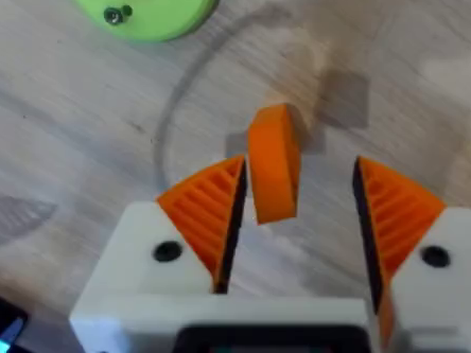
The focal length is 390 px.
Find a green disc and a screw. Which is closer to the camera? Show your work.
Green disc: at (157, 15), depth ≈ 22.4 cm
Screw: at (167, 252), depth ≈ 15.1 cm
Compare the depths: 15.1 < 22.4
Closer to the camera: screw
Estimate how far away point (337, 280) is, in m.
0.30
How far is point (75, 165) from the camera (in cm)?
27.8
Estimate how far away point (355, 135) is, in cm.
26.2
